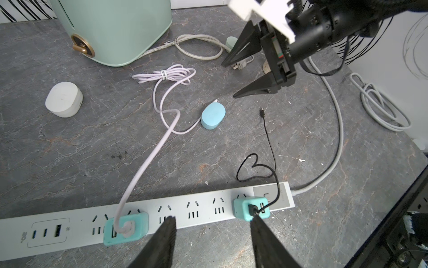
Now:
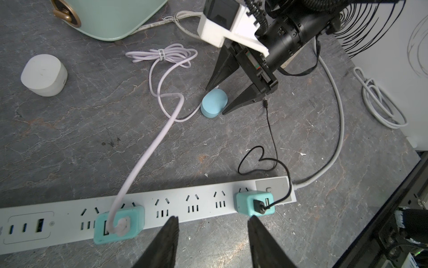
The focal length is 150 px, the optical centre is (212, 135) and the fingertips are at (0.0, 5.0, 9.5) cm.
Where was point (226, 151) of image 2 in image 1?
[225, 160]
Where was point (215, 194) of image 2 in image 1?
[213, 200]
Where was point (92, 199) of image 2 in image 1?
[102, 207]
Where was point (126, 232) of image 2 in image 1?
[131, 234]
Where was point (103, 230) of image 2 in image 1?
[111, 233]
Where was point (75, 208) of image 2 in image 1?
[87, 215]
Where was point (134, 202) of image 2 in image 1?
[139, 209]
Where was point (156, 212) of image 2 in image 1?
[159, 218]
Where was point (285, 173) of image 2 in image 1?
[284, 179]
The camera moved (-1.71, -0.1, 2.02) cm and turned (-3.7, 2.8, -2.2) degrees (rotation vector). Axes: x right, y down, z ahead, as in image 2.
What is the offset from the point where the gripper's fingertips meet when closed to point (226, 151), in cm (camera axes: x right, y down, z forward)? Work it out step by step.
Match in image 1: (225, 160)
Lens distortion: small
With the camera's turn undone = (225, 160) rotated by (3.7, -2.8, 2.2) degrees = (217, 150)
Parallax in x = 217 - 226 = -9 px, too small to triangulate
Estimated depth ~ 29.1 cm
Right of the camera ~ 2.6 cm
Down from the camera ~ 2.9 cm
From the fingertips = (right, down, depth) - fingertips = (2.6, 2.9, 29.1) - (0.0, 5.0, 9.5) = (2.6, -2.1, 19.6) cm
Would the fingertips close on that exact spot? no
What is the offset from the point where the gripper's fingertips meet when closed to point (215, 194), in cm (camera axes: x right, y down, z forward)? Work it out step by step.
Match in image 1: (213, 200)
Lens distortion: small, but non-square pixels can throw off triangulation
Estimated depth ~ 23.1 cm
Right of the camera ~ 0.3 cm
Down from the camera ~ 8.5 cm
From the fingertips = (right, down, depth) - fingertips = (0.3, 8.5, 23.1) - (0.0, 5.0, 9.5) = (0.3, 3.5, 13.6) cm
Would the fingertips close on that exact spot? no
